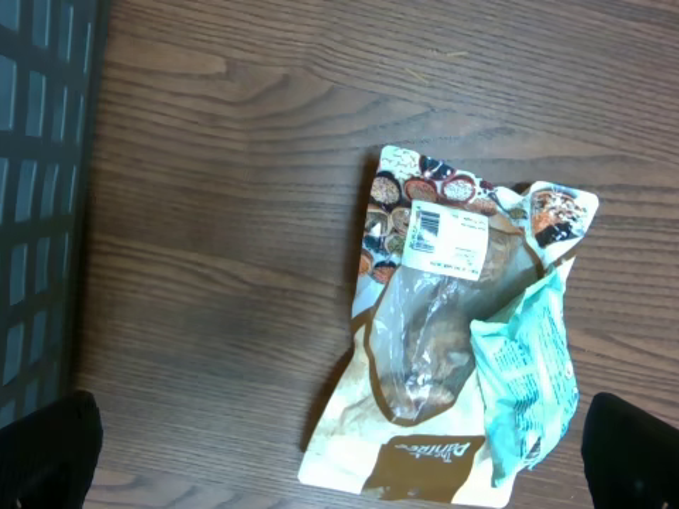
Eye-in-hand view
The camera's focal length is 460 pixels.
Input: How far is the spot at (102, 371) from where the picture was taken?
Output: Depth: 0.306 meters.
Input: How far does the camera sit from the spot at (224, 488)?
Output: Maybe 0.321 meters.
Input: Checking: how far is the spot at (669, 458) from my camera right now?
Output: Around 0.070 meters.
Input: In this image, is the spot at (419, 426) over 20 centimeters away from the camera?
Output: yep
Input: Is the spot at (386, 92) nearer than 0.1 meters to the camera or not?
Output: nope
